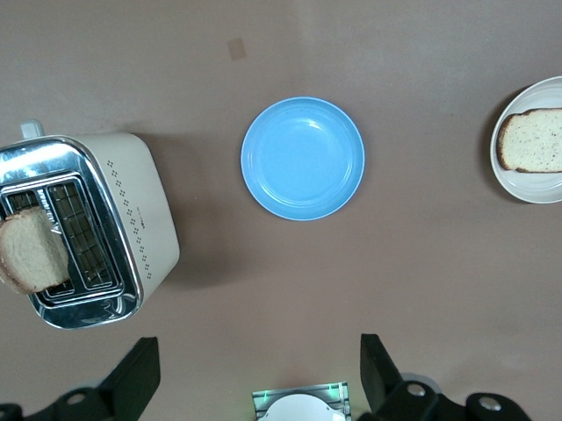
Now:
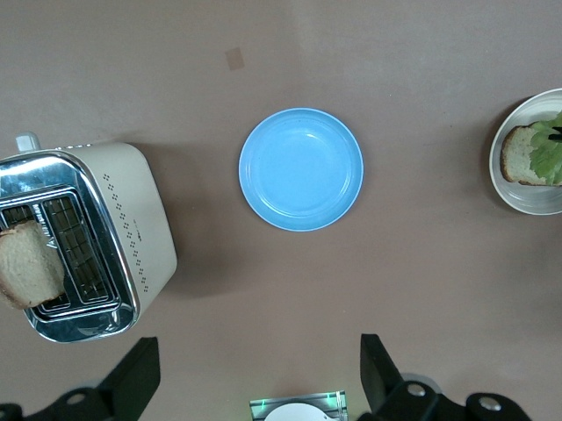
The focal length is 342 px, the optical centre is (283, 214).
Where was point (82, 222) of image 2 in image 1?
[87, 207]
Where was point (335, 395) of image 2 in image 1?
[337, 386]
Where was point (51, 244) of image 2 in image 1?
[55, 229]
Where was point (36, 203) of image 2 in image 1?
[41, 189]
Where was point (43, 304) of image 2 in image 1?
[47, 290]
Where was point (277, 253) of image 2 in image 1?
[279, 242]
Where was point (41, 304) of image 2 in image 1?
[46, 290]
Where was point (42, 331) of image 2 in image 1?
[46, 317]
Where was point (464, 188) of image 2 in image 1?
[465, 177]
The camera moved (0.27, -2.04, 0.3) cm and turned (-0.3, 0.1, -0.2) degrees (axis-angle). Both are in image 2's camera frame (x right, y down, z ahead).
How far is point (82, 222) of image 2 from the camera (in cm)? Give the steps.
In image 1: (87, 207)
Lens distortion: small
With the camera's turn undone = (87, 207) rotated by (0.3, -0.1, 0.2) degrees = (86, 205)
Parallax in y = 205 - 222 = -17 px
Pixels from centre = 205 - 214 = -9 px
Depth = (focal length * move down - pixels from centre * move ahead) / parallax = (342 * (-2.04) - (-9) * 0.3) / (-17) = (-697.68 - (-2.7)) / (-17) = -694.98 / (-17) = 40.9 cm
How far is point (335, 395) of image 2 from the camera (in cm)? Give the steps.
In image 1: (337, 386)
Lens distortion: small
With the camera's turn undone = (337, 386) rotated by (0.3, -0.1, 0.2) degrees = (336, 384)
Parallax in y = 384 - 395 = -11 px
Pixels from centre = 384 - 214 = 170 px
Depth = (focal length * move down - pixels from centre * move ahead) / parallax = (342 * (-2.04) - 170 * 0.3) / (-11) = (-697.68 - 51) / (-11) = -748.68 / (-11) = 68.1 cm
